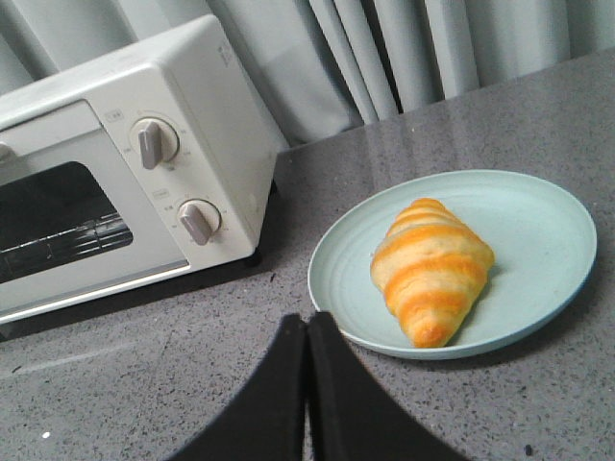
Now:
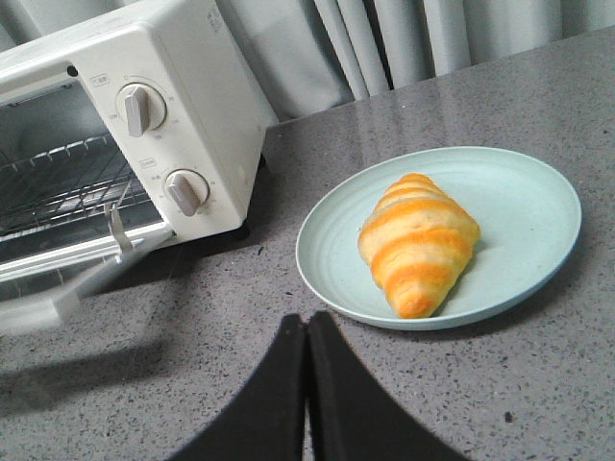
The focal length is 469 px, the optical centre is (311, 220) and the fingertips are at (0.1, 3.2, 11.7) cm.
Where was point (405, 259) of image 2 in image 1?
[418, 287]
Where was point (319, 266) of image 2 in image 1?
[332, 294]
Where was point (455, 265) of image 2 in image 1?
[469, 292]
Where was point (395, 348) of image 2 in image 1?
[410, 378]
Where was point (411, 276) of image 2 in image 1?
[425, 304]
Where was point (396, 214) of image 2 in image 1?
[408, 240]
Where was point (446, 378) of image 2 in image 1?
[463, 409]
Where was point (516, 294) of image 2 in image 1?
[533, 321]
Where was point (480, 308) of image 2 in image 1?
[497, 336]
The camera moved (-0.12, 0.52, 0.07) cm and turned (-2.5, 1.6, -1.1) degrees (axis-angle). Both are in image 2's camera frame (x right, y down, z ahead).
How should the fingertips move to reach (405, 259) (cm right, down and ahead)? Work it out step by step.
In image 1: (418, 287)
Lens distortion: small
Without the rotation = (418, 287) rotated by (2.5, -1.6, 1.1) degrees = (403, 268)
Shift in y = 268 - 259 = 9 px, too small to triangulate
Estimated depth ≈ 30.2 cm
Right of the camera = (x - centre x) · depth / focal length = (405 - 311) · 30.2 / 469 = 6.1 cm
Down from the camera = (y - centre y) · depth / focal length = (259 - 220) · 30.2 / 469 = 2.5 cm
From the fingertips = (right, down, depth) - fingertips = (6.1, 2.5, 30.2) - (0.1, 3.2, 11.7) = (6.0, -0.7, 18.5) cm
Would closing now pinch that exact spot? no
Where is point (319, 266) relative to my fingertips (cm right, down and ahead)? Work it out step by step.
In image 1: (332, 294)
Lens distortion: small
Without the rotation = (332, 294) rotated by (2.5, -1.6, 1.1) degrees = (318, 273)
Shift in y = 273 - 266 = 7 px, too small to triangulate
Estimated depth ≈ 36.9 cm
Right of the camera = (x - centre x) · depth / focal length = (319 - 311) · 36.9 / 469 = 0.6 cm
Down from the camera = (y - centre y) · depth / focal length = (266 - 220) · 36.9 / 469 = 3.6 cm
From the fingertips = (right, down, depth) - fingertips = (0.6, 3.6, 36.9) - (0.1, 3.2, 11.7) = (0.5, 0.4, 25.2) cm
Would closing now pinch that exact spot? no
